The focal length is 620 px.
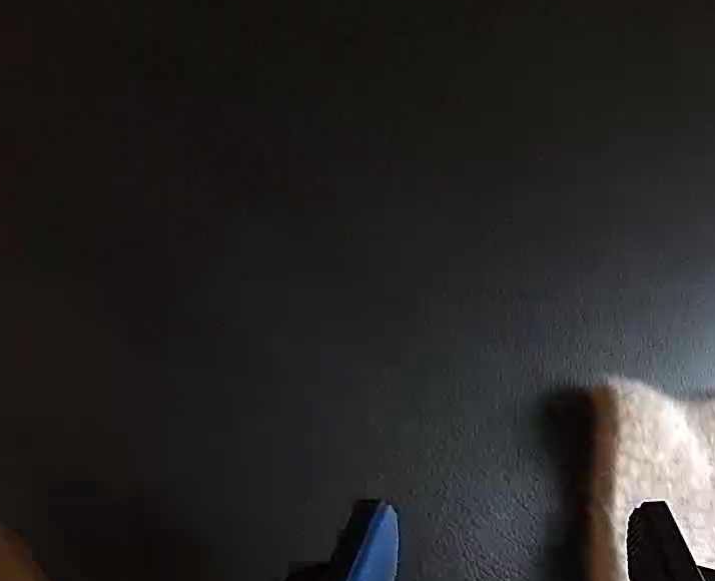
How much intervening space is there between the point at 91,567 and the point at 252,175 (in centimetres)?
11.1

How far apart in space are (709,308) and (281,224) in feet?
0.55

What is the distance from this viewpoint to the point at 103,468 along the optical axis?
0.435ft

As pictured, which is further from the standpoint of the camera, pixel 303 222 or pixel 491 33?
pixel 491 33

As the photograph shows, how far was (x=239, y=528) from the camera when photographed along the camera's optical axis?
137 mm

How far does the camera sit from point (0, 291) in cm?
13.9

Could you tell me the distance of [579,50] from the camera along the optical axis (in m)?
0.25

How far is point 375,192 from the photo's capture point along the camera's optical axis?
0.605 feet

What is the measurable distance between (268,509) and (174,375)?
0.04m

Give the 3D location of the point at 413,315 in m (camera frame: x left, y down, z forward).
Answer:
(-0.016, 0.007, 0.173)

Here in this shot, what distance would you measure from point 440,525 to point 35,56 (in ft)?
0.61

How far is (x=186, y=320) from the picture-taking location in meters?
0.15

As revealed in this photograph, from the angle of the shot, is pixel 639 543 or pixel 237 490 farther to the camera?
pixel 237 490

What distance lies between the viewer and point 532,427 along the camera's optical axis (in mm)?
171

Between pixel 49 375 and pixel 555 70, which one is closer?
pixel 49 375

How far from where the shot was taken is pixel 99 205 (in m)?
0.16

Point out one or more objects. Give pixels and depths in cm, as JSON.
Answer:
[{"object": "table", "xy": [333, 147], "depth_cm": 18.5}]

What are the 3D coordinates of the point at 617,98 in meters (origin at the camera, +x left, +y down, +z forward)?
(-0.110, -0.088, 0.244)
